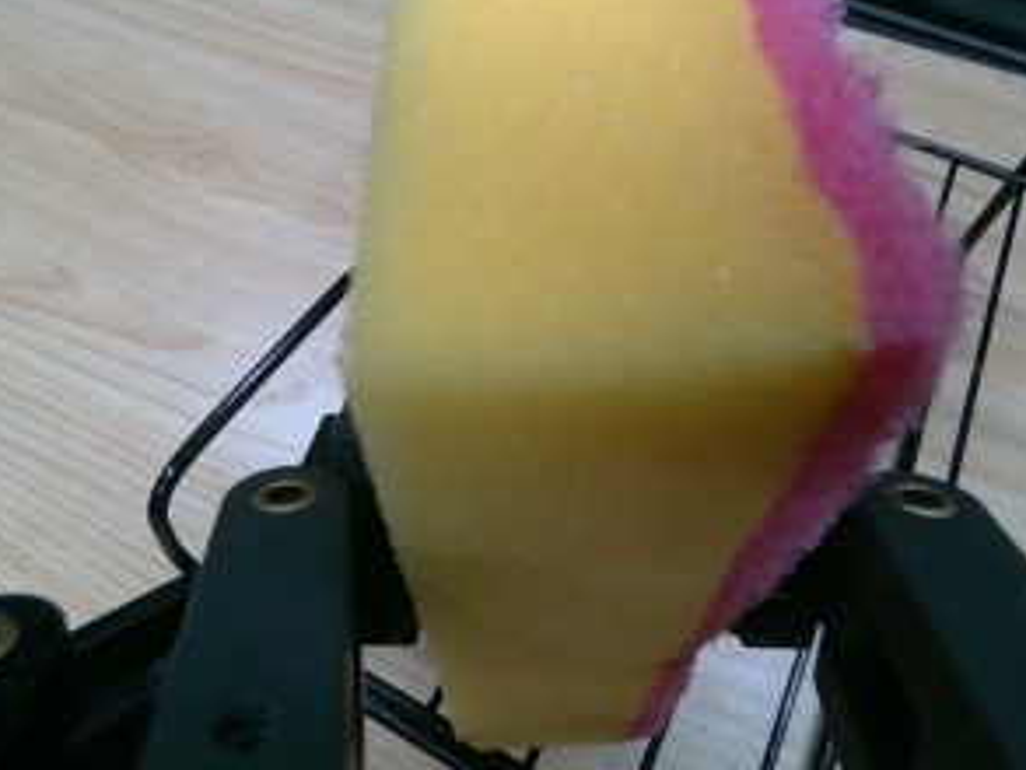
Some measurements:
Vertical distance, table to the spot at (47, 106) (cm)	0
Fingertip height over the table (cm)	8
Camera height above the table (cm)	17
